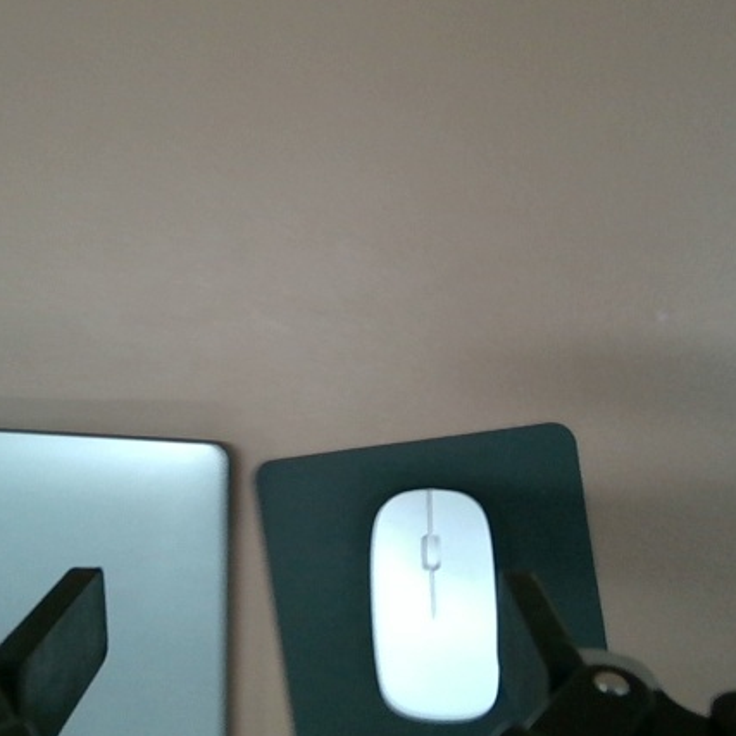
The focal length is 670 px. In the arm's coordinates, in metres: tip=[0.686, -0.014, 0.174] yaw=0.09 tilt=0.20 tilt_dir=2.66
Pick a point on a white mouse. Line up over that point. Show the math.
White mouse: pixel (435, 621)
Where the gripper would land: (382, 484)
Offset right in the image ≈ 0.026 m
Offset up in the image ≈ -0.060 m
Image right, in the arm's axes = (cos(yaw), sin(yaw)) = (cos(0.09), sin(0.09)) = (0.996, 0.090)
Image up, in the arm's axes = (-sin(yaw), cos(yaw)) = (-0.090, 0.996)
Move = offset right × image right + offset up × image up = 0.026 × (0.996, 0.090) + (-0.060) × (-0.090, 0.996) = (0.031, -0.057) m
Goal = tip + move = (0.686, -0.014) + (0.031, -0.057) = (0.717, -0.071) m
Length of the move = √(0.031² + (-0.057)²) = 0.065 m
Already lined up (within 0.02 m)? 0.065 ≥ 0.02, so no
